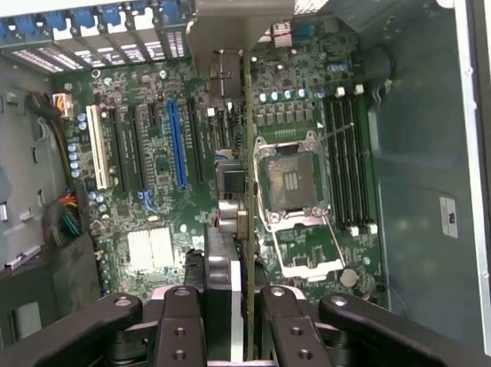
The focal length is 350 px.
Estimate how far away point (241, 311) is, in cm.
11.3
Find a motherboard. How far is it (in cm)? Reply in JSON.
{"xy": [150, 136], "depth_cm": 36.9}
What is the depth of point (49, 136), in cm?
34.2
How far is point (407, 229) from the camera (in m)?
0.326
